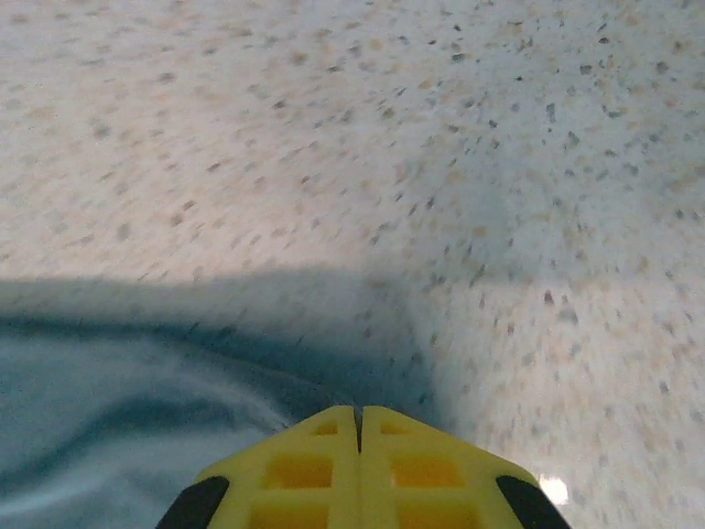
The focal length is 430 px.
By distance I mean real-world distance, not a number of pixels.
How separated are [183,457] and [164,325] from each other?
0.147 ft

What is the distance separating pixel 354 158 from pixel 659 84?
0.076m

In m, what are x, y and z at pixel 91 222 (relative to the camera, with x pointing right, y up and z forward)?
(-0.086, 0.015, 0.141)

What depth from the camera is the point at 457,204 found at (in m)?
0.116

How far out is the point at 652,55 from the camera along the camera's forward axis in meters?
0.100

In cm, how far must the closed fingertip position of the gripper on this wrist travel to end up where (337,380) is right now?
4.1

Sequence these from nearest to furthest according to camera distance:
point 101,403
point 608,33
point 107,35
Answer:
point 608,33 < point 107,35 < point 101,403

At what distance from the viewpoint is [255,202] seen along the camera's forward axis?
12.8 cm

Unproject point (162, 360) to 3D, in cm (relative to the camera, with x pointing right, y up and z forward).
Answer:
(-6.3, -3.0, 14.1)

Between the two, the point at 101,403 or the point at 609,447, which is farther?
the point at 101,403

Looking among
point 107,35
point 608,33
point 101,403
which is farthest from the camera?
point 101,403

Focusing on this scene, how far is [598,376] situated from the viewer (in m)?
0.117

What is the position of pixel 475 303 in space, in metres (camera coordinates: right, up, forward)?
(0.034, -0.010, 0.120)

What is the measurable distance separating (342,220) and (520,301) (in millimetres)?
54

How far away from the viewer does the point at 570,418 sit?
0.121 meters

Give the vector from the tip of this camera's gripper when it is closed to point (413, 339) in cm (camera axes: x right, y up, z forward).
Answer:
(1.6, 1.4, 3.3)

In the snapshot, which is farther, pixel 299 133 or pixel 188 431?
pixel 188 431

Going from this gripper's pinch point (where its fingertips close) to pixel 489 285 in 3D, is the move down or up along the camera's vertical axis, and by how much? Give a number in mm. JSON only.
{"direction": "up", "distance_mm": 30}

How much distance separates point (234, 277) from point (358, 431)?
7.3cm

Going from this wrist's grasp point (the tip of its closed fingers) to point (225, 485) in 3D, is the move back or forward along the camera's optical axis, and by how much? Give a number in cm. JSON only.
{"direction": "back", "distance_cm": 3.2}

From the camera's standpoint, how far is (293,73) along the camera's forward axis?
0.388 ft

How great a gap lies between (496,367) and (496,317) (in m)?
0.015

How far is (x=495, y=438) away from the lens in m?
0.127

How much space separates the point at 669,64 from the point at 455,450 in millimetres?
101

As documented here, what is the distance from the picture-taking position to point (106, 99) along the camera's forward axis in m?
0.131

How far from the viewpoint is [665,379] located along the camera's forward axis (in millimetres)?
114
